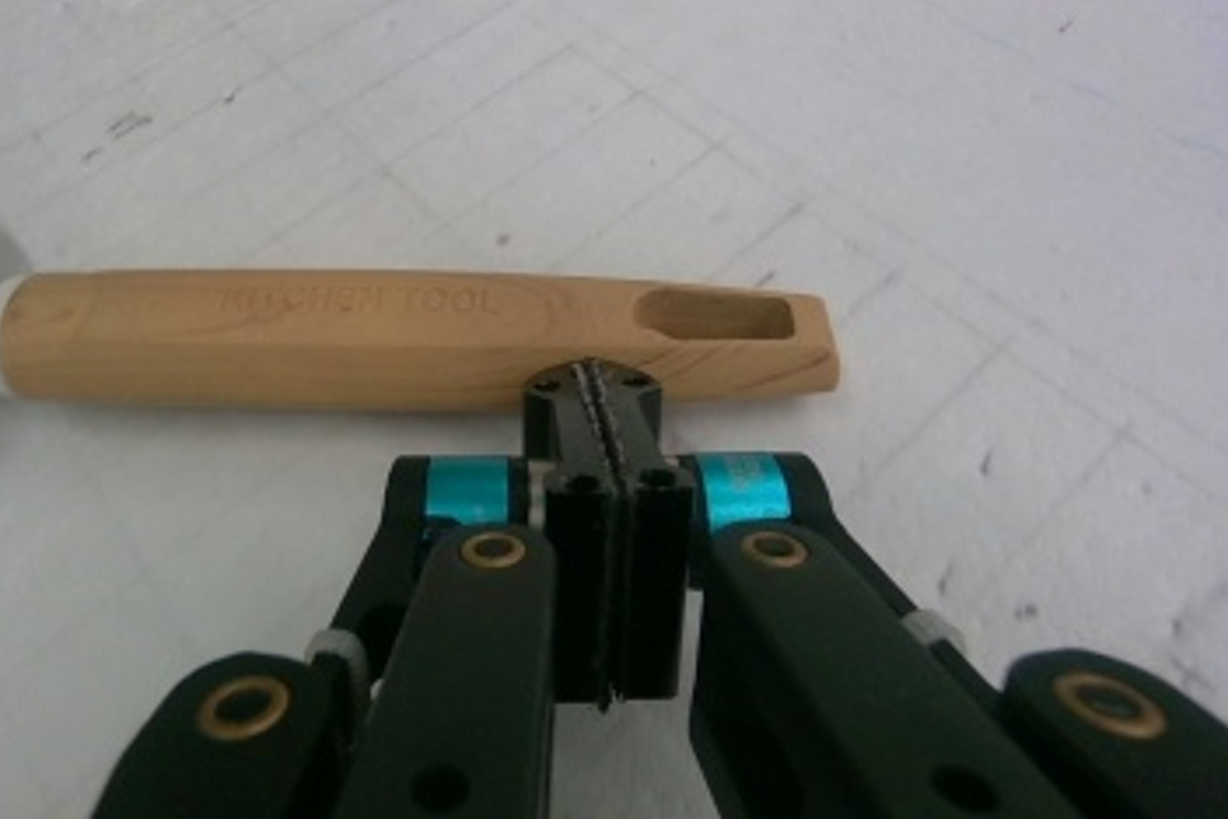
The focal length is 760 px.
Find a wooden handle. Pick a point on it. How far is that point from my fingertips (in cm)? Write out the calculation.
Where the fingertips would meet: pixel (566, 442), depth ≈ 11.2 cm
Wooden handle: pixel (278, 337), depth ≈ 10.7 cm
Ahead = object depth − fingertip depth = 10.7 − 11.2 = -0.5 cm
Right of the fingertips ≈ -4.1 cm
Down from the fingertips ≈ -1.5 cm
Total distance = √(ahead² + right² + down²) = √((-0.5)² + (-4.1)² + (-1.5)²) = 4.4 cm
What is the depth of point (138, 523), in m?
0.112
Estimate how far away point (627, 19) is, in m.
0.156
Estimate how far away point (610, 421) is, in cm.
8.1
